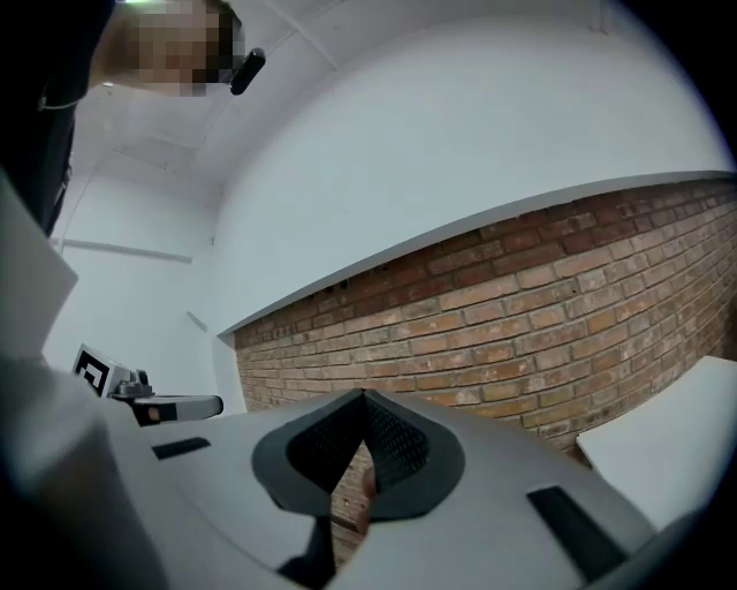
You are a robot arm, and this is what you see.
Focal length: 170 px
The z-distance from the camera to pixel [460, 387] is 46.5 centimetres.
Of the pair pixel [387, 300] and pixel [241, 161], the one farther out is pixel [241, 161].
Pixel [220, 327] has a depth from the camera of 106.6 centimetres.
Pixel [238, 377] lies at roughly 119.7 centimetres from the camera.
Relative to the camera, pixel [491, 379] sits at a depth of 42.3 centimetres.
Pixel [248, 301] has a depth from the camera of 82.4 centimetres.
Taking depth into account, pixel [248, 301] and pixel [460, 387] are 101.7 centimetres apart.
